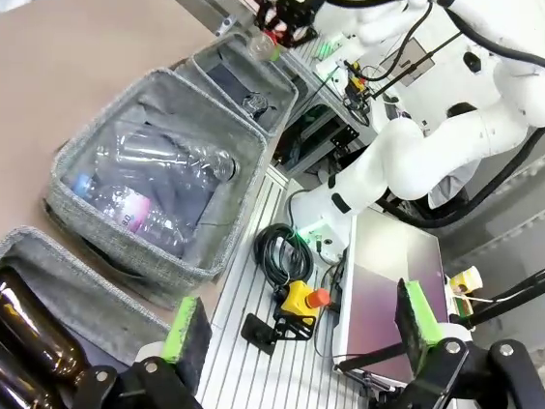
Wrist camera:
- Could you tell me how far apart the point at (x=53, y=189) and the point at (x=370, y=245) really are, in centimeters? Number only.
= 89.5
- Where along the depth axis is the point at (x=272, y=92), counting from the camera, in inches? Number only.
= 33.9
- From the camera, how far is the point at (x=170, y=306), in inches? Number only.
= 16.6
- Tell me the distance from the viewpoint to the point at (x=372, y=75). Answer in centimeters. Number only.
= 222.2
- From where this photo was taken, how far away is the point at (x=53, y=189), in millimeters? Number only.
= 318
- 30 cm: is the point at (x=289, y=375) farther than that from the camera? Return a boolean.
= True
